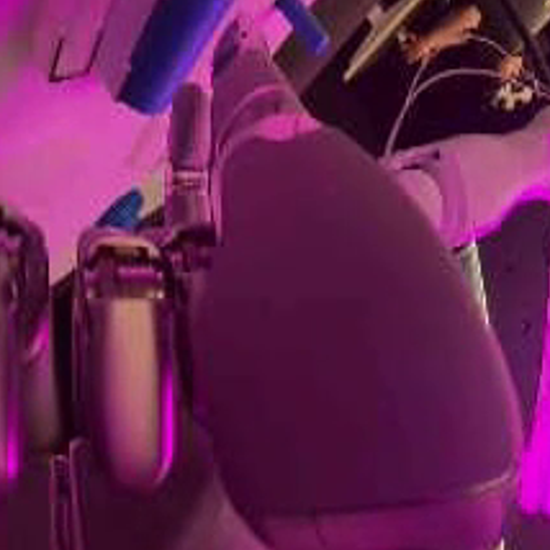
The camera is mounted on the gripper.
[request] Tell me the distance between the camera and pixel (3,176).
[reply] 125 mm.
[request] From where the camera stands, is pixel (158,78) or pixel (42,19) closer?
[reply] Pixel (42,19).
[request] Depth to pixel (98,188), please.
[reply] 234 mm.
[request] What is the depth value of pixel (474,165)?
[reply] 383 mm.
[request] I'd like the distance from the camera to pixel (70,47).
[reply] 92 mm.
[request] What's the depth of pixel (16,50) in this frame?
[reply] 84 mm.
[request] How far is pixel (16,50) away from pixel (3,176)?
[reply] 60 mm.
